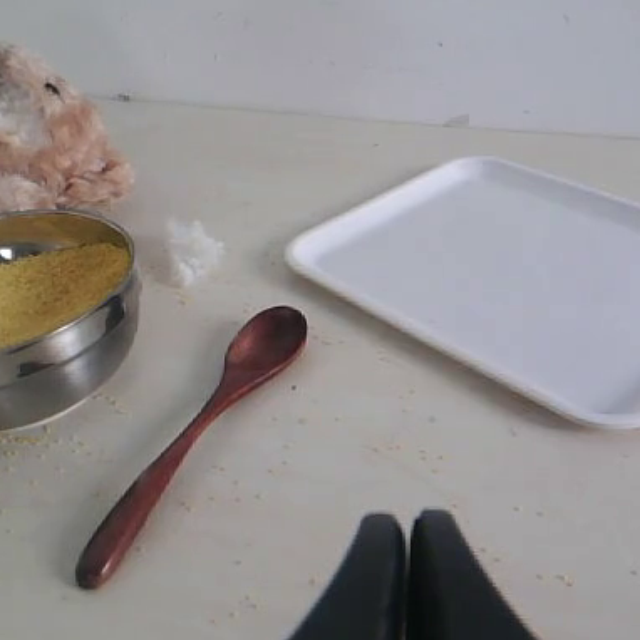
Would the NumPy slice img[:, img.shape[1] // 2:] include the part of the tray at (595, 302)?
yes
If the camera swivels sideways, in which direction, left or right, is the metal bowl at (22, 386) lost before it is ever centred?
right
